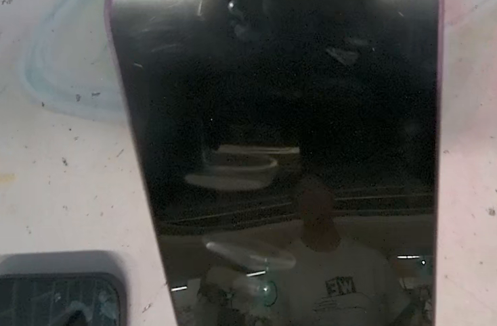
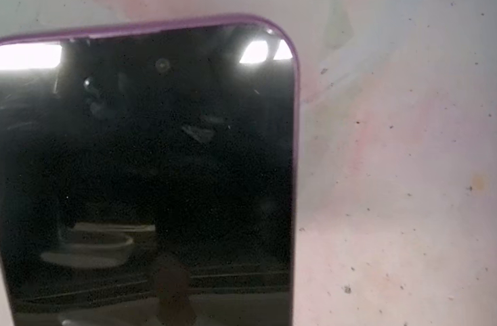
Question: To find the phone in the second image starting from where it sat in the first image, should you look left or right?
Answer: Left.

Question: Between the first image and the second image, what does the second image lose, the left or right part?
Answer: Left.

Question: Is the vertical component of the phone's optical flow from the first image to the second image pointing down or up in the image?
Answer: Down.

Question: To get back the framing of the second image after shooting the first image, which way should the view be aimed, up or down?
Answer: Up.

